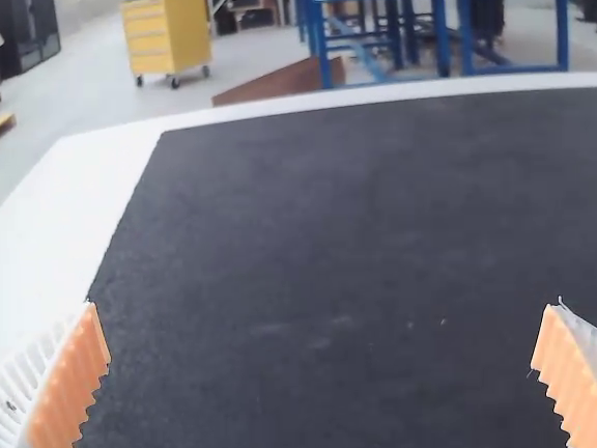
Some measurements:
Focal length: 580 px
Input: At what distance from the camera does the spot at [236, 96] appear? In m, please. Reply in plain English.
Output: The camera is 2.84 metres from the spot at [236, 96].
Input: How far is the spot at [70, 255] from where the picture was taken? In m, please. Reply in plain English.
Output: Its depth is about 0.60 metres.
Input: Is the spot at [31, 99] less than 7 metres out from the lens? Write 1 for yes and 0 for no.
Output: 1
Input: Using depth, how far is the spot at [74, 89] from the spot at [70, 255]? In m, please. Reply in plain English.
Output: Approximately 5.05 metres.
Input: How distant is the spot at [31, 99] from the spot at [236, 96]? In m, please. Reply in plain English.
Output: roughly 3.39 metres
Input: distance camera the spot at [74, 89]
In m, please. Reply in plain English.
Output: About 5.06 metres.
Input: How distant is the spot at [257, 24] from the spot at [387, 52]? In m, please. Reply in plain English.
Output: Around 2.77 metres.
Input: I want to know how far the spot at [119, 281] is from the camera. In m, please. Reply in plain English.
Output: 0.53 metres or so.
